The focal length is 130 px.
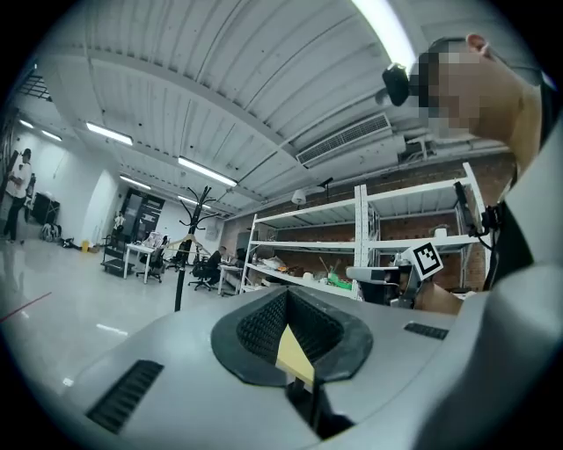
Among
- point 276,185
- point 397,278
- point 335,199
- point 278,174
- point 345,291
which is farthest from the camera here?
point 276,185

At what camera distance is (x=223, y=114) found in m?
1.25

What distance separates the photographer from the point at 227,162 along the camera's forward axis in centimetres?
250.3

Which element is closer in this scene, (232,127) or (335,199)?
(232,127)

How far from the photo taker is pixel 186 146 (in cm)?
206.6

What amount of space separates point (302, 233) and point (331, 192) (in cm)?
91.4

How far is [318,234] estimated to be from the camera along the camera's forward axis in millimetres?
2170

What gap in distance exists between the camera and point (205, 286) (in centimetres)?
329.9

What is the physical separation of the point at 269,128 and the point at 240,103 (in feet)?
1.69

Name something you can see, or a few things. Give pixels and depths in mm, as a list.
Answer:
- rack [182,264]: 941 mm

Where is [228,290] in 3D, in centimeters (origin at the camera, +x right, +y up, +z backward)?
(-159.6, -197.7, -353.9)

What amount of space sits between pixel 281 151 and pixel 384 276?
198.9 cm

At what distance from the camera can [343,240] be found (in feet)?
5.96

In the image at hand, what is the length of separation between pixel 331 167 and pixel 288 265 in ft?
6.13

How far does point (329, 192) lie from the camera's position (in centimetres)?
224.6

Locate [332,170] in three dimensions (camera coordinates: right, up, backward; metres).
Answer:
(0.742, 0.805, -1.840)

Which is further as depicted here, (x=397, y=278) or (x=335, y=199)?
(x=335, y=199)

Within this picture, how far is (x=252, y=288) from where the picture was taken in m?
2.22
